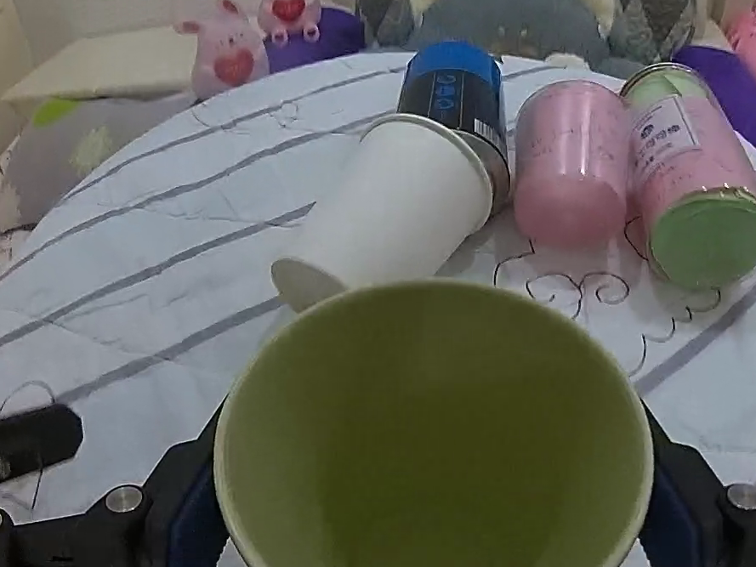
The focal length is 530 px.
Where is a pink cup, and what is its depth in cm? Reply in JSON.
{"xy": [569, 170], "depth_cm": 23.2}
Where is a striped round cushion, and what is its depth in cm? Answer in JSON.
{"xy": [739, 425], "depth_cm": 18.6}
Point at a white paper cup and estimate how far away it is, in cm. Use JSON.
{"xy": [390, 212], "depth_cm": 20.9}
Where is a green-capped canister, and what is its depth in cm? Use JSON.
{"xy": [696, 187], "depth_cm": 20.9}
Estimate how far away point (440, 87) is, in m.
0.27
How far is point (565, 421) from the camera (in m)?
0.11
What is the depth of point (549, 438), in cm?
11.7
